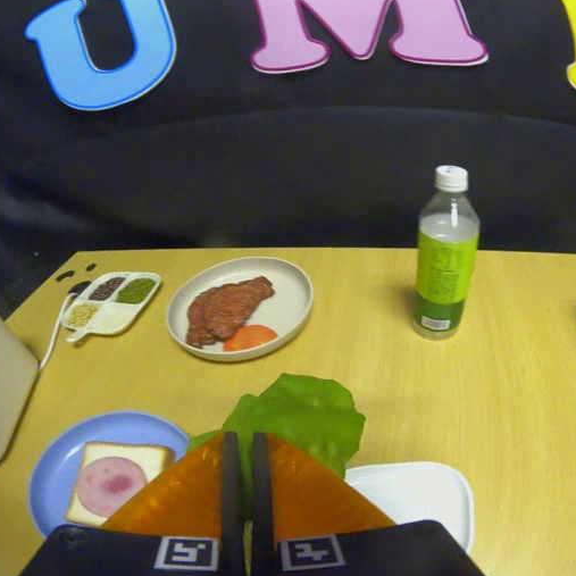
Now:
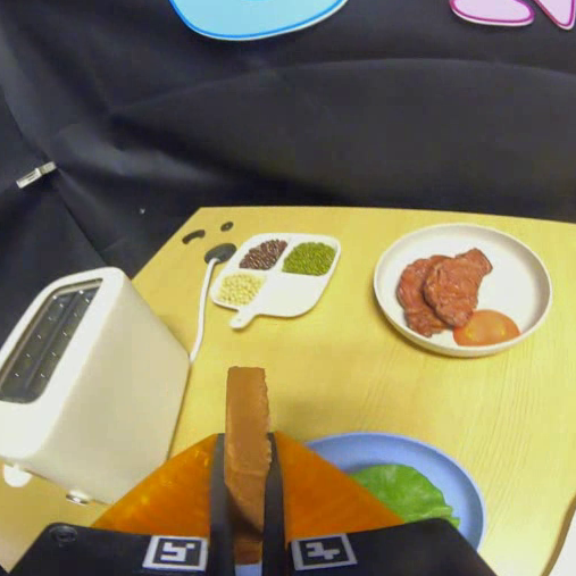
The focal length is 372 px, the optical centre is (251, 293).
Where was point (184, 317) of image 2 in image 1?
[42, 337]
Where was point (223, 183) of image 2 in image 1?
[94, 230]
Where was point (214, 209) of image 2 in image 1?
[85, 253]
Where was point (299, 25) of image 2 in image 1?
[134, 96]
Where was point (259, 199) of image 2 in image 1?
[118, 244]
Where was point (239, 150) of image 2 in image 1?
[99, 201]
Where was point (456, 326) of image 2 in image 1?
[221, 338]
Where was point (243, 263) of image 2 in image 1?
[91, 295]
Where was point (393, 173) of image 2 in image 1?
[216, 216]
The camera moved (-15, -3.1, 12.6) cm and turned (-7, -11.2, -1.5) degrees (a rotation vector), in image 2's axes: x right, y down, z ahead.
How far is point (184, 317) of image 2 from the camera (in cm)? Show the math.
Match in image 1: (42, 337)
Lens distortion: too large to triangulate
Estimated depth ≈ 49.5 cm
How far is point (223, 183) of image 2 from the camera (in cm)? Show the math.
Match in image 1: (94, 230)
Lens distortion: too large to triangulate
Estimated depth ≈ 70.1 cm
